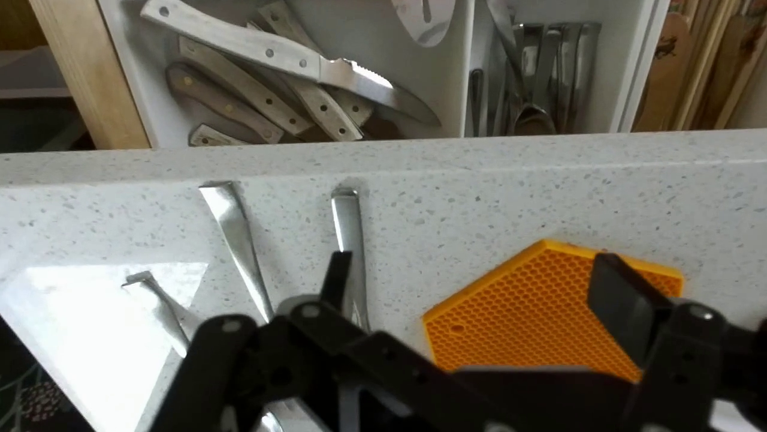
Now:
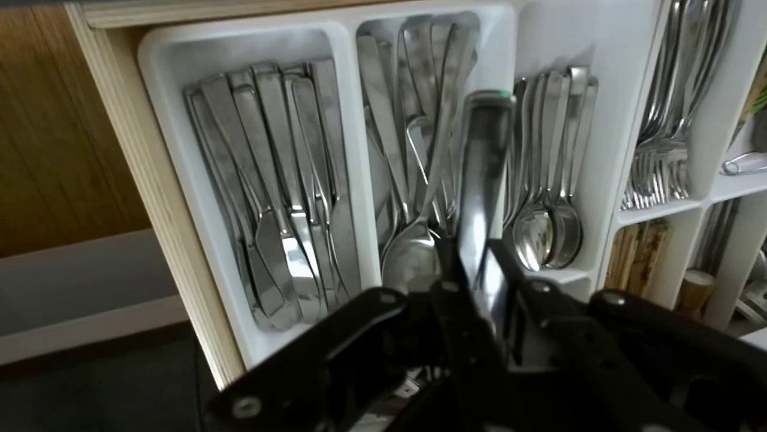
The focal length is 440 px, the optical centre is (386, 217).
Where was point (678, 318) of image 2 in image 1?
on the gripper
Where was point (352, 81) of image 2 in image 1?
out of view
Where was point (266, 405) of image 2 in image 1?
on the gripper
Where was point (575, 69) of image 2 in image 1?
out of view
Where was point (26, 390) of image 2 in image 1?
[22, 125]
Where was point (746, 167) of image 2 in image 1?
out of view
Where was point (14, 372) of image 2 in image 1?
[17, 108]
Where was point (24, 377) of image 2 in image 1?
[23, 114]
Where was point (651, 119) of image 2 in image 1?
out of view
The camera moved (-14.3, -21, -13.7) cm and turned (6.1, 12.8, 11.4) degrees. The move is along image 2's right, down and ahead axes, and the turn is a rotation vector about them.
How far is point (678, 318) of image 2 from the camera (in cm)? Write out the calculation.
In image 1: it moves with the camera, so can't triangulate
Estimated depth ≈ 11.1 cm
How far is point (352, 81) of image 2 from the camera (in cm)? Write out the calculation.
In image 1: out of view, so can't triangulate
Estimated depth ≈ 29.2 cm
